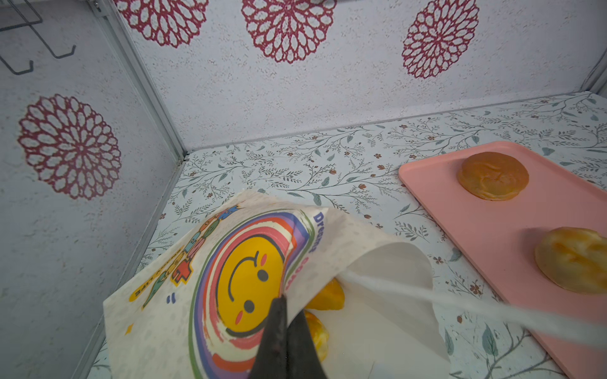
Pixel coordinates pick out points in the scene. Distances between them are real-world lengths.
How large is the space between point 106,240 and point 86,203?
75 millimetres

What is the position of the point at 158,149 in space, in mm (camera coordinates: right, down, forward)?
(-351, -98, 591)

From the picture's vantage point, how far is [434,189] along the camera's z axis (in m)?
0.407

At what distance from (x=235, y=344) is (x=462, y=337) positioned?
29.5 cm

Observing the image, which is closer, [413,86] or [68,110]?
[68,110]

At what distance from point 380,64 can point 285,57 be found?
0.816 feet

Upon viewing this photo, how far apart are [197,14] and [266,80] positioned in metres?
0.192

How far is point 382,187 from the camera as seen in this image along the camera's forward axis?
0.434 m

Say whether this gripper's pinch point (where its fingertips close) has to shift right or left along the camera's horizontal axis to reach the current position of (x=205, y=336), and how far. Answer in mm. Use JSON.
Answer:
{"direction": "left", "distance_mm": 42}

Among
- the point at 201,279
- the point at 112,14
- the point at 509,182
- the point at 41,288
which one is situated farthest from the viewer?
the point at 112,14

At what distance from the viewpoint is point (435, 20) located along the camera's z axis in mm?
495

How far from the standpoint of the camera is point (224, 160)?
0.577 metres

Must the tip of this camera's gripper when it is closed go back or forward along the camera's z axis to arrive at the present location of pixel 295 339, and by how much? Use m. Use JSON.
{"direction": "back", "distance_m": 0.024}

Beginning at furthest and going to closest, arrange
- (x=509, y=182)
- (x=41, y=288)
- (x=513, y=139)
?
(x=513, y=139) → (x=509, y=182) → (x=41, y=288)

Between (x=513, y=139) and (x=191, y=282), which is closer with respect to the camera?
(x=191, y=282)

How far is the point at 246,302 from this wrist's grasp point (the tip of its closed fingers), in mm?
27

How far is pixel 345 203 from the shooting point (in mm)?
419

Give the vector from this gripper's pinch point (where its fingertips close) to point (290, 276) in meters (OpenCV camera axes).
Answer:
(0.003, -0.010, 0.010)

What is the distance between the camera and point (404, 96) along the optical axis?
60.6cm

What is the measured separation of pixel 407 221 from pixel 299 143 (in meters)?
0.323

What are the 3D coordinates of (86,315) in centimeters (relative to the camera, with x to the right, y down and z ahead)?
(-33.3, 20.0, 35.7)

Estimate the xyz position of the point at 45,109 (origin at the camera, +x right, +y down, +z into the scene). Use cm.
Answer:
(-37.3, -11.4, 33.1)

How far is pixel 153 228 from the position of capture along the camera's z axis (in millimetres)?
449

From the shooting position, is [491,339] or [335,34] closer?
[491,339]

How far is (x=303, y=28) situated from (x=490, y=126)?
506mm

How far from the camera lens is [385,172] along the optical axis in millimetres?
463

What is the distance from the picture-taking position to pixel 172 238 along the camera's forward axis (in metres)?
0.416
